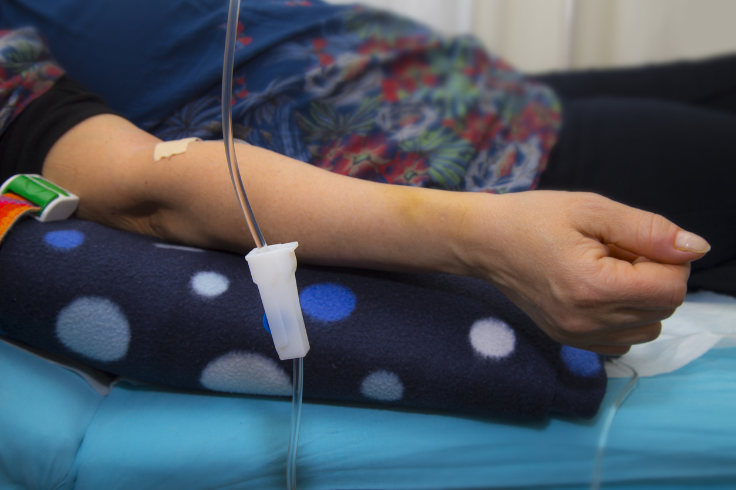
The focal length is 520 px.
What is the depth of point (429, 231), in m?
0.302
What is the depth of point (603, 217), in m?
0.260
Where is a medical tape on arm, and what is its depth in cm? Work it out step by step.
Location: (171, 147)
Edges: (153, 154), (201, 138)
Apparent span = sqrt((201 - 153)^2 + (154 - 138)^2) = 51 px
True span: about 3.2 cm
Distance from the camera = focal length * true span / apparent span = 520 * 3.2 / 51 = 32.6 cm
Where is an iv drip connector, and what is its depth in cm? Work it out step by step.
Location: (280, 296)
Edges: (269, 244), (293, 358)
Apparent span = sqrt((293 - 269)^2 + (358 - 244)^2) = 116 px
True span: about 5.2 cm
Distance from the camera = focal length * true span / apparent span = 520 * 5.2 / 116 = 23.3 cm
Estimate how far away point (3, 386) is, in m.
0.315
